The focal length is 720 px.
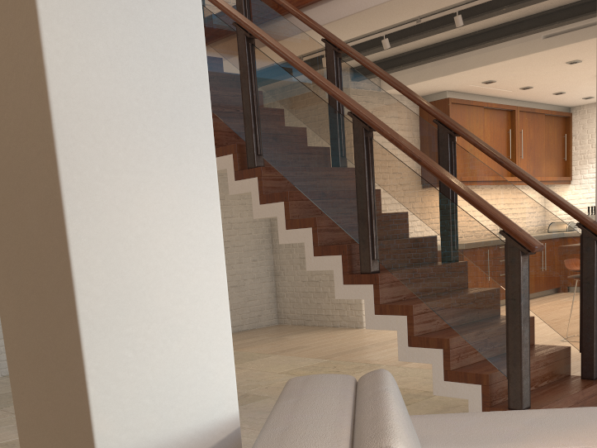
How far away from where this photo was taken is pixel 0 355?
7.23m

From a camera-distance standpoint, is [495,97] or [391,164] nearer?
[391,164]

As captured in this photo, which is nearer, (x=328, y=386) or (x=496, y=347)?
(x=328, y=386)

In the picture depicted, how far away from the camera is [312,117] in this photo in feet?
16.2

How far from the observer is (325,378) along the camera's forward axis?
2.23 metres

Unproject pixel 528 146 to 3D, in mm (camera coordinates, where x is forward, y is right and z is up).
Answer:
(10972, 3328, 1073)

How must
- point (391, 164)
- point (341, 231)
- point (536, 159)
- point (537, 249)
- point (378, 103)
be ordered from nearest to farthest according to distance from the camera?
point (537, 249) → point (391, 164) → point (341, 231) → point (378, 103) → point (536, 159)

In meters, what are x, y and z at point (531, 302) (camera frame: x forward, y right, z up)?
(4.80, 1.54, -0.51)

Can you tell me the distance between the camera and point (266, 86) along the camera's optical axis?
206 inches

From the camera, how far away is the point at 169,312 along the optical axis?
1.80m

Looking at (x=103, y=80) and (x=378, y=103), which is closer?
(x=103, y=80)

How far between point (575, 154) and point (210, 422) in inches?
436

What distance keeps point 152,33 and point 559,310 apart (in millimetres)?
3618

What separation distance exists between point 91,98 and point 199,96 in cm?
31

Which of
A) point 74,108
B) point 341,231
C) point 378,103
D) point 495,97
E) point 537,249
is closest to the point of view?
point 74,108

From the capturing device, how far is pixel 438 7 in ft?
20.4

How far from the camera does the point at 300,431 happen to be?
1.61 m

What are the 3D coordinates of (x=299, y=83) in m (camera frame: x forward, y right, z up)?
(5.00, 0.00, 0.89)

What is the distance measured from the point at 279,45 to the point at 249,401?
8.12ft

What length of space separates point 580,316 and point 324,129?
200 cm

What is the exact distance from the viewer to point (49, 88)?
1.64 meters

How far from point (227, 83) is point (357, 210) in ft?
5.07

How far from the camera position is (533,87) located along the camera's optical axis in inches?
387
